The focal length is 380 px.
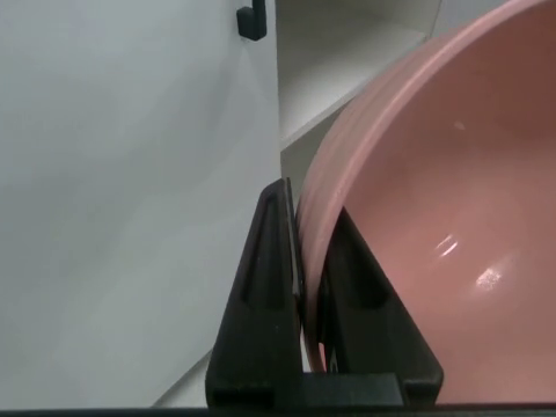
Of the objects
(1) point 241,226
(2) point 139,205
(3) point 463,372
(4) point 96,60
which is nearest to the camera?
(3) point 463,372

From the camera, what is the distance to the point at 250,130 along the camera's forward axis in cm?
36.1

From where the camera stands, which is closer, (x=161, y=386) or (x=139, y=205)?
(x=139, y=205)

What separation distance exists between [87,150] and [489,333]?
0.817ft

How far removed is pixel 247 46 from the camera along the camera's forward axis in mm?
304

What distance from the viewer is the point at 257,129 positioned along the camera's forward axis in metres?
0.368

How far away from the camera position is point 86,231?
279 mm

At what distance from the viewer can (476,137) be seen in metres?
0.148

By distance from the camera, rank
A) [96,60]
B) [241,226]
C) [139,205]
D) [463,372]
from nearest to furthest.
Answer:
[463,372], [96,60], [139,205], [241,226]

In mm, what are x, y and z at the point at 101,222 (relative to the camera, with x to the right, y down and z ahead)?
(-135, 11, 286)

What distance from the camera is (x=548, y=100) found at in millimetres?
140

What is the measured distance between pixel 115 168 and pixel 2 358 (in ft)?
0.571

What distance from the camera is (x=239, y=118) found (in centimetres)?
34.0

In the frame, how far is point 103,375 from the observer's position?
1.312 feet

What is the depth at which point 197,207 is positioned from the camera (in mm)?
364

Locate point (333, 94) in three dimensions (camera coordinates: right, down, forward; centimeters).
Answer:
(7.7, -16.1, 53.7)

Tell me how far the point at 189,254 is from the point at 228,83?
0.591 ft

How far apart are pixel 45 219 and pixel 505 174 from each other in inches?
10.51

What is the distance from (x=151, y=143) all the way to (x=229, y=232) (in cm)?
17.4

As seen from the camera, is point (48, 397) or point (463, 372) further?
point (48, 397)

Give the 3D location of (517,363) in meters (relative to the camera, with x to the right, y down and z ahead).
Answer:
(0.098, 0.064, 0.154)

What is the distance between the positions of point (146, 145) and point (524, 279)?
24.8 cm
